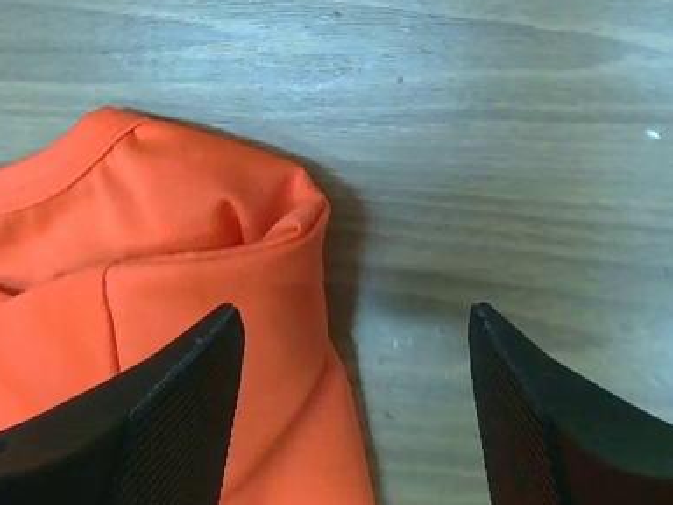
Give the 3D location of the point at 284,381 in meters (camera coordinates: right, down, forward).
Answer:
(-0.013, 0.034, 0.184)

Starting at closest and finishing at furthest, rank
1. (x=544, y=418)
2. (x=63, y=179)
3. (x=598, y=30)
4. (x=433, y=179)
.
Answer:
(x=544, y=418)
(x=598, y=30)
(x=433, y=179)
(x=63, y=179)

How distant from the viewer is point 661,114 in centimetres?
15.7

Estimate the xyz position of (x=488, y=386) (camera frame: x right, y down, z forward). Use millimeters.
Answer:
(28, 24, 124)

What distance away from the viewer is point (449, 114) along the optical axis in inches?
6.78

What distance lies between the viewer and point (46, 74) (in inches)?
8.04

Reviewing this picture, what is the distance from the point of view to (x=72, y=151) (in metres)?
0.205

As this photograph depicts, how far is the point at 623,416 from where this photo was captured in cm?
8.4

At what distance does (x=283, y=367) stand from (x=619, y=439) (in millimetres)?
116

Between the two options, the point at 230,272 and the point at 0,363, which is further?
the point at 0,363

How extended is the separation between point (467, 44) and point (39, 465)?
136 mm

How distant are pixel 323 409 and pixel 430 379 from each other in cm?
3.1

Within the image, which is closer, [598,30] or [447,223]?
[598,30]

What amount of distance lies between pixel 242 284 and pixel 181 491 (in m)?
0.076

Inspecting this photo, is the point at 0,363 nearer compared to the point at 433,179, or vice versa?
the point at 433,179

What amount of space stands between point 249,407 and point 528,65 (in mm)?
112

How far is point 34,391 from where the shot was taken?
0.716ft

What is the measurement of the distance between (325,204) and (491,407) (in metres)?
0.079

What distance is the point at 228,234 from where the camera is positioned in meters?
0.191

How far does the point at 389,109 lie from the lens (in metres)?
0.177

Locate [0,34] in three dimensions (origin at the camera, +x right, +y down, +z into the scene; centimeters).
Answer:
(-9.9, -6.5, 20.6)

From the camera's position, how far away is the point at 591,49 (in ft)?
0.521

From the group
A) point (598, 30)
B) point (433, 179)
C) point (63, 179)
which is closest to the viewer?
point (598, 30)
